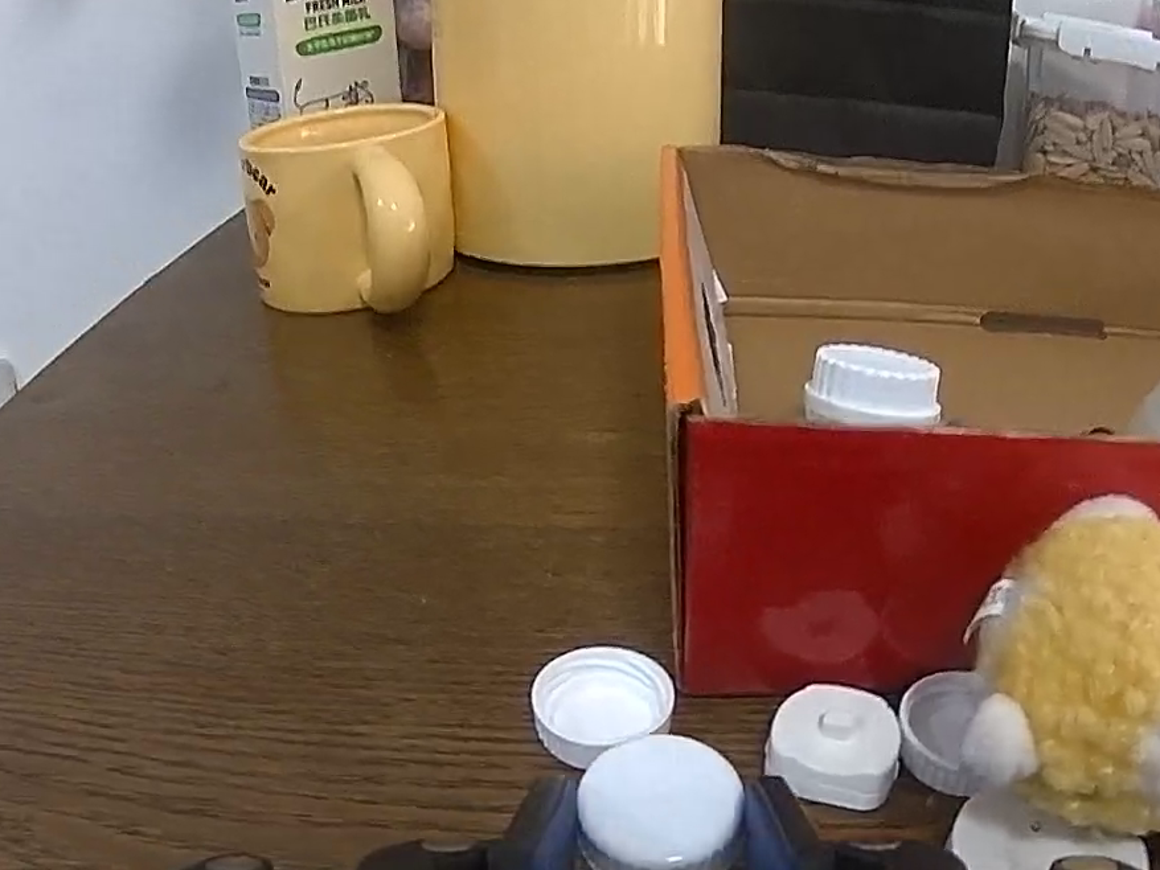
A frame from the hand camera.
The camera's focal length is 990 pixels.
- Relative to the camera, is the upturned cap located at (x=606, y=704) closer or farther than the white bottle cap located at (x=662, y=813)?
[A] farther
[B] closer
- A
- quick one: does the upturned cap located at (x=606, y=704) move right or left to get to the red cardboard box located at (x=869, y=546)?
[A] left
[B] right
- B
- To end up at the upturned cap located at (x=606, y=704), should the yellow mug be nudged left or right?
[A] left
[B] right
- B
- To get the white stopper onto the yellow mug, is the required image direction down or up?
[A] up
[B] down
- A
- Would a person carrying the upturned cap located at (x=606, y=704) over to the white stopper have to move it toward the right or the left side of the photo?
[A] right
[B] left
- A
